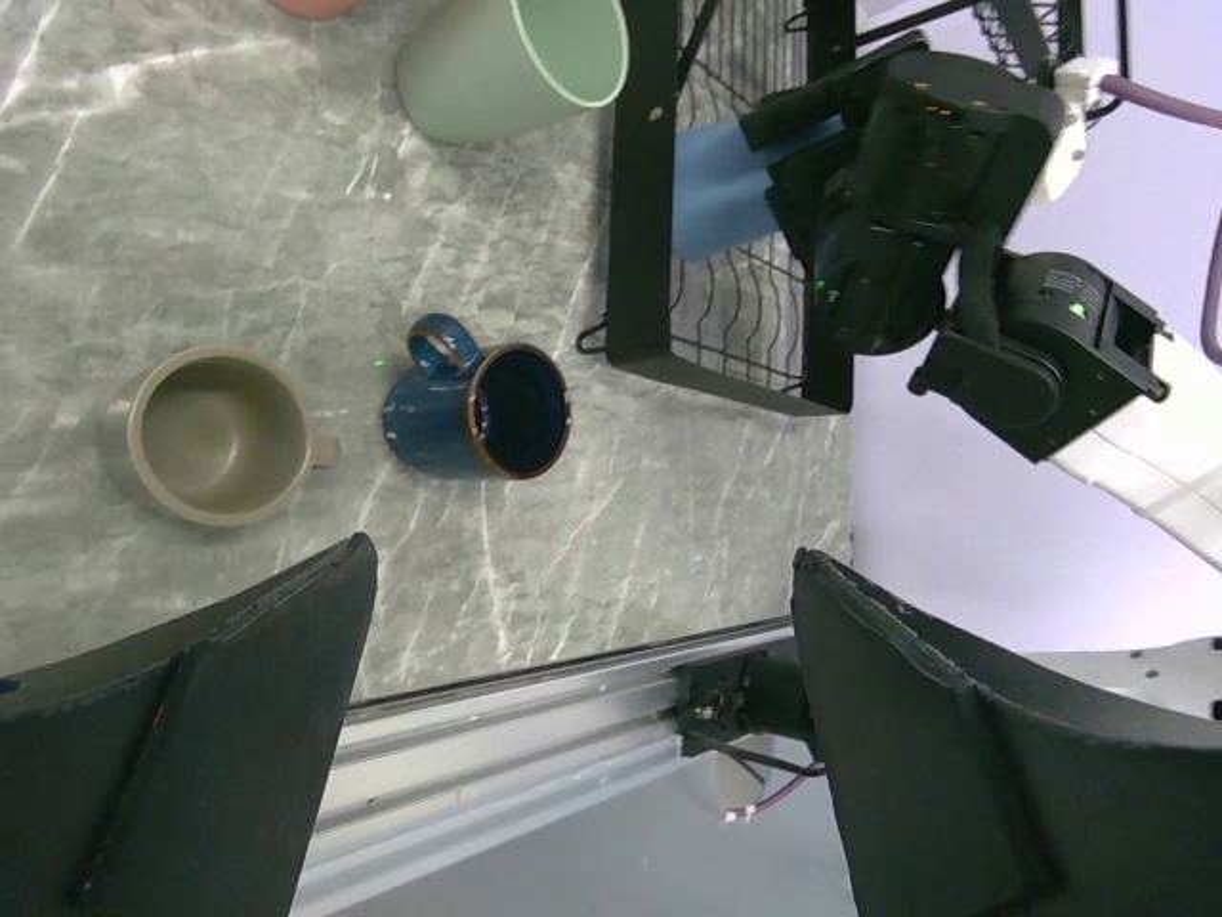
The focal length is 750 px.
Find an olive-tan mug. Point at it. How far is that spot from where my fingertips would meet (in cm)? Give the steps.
Where the fingertips would meet: at (578, 552), depth ≈ 14.9 cm
Olive-tan mug: at (210, 434), depth ≈ 31.0 cm
Forward = object depth - fingertip depth = 31.0 - 14.9 = 16.1 cm
Right of the fingertips ≈ -16.0 cm
Down from the fingertips ≈ -3.0 cm
Straight-line distance = √(forward² + right² + down²) = √(16.1² + (-16.0)² + (-3.0)²) = 22.9 cm
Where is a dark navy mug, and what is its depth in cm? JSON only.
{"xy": [472, 411], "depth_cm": 32.6}
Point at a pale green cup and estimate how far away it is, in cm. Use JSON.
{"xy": [489, 67], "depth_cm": 33.6}
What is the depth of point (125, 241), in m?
0.294
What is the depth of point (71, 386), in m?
0.280
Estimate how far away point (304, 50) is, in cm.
35.1
